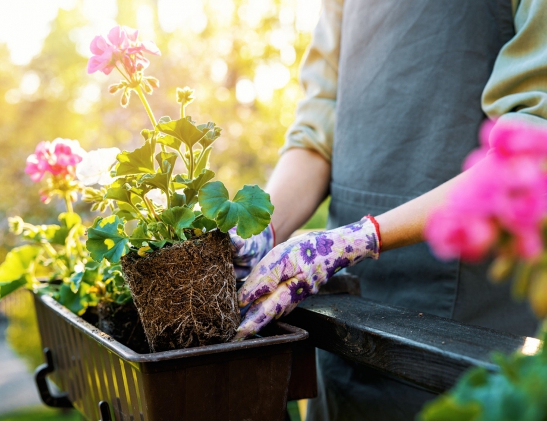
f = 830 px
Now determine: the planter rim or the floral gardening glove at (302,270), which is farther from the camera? Of the two, the planter rim and the floral gardening glove at (302,270), the farther is the floral gardening glove.
